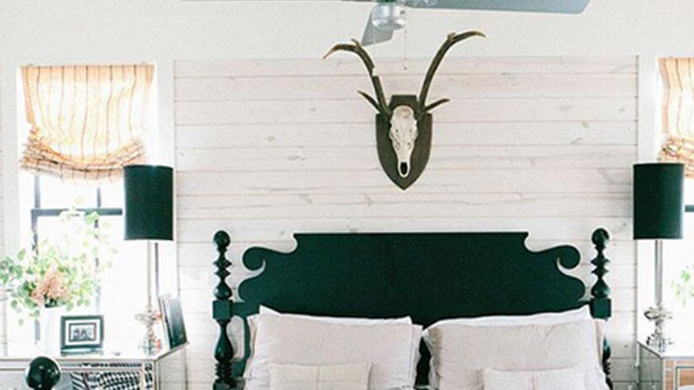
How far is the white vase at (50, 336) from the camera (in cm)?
441.0
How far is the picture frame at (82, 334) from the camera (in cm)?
443.8
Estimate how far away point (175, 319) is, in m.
4.551
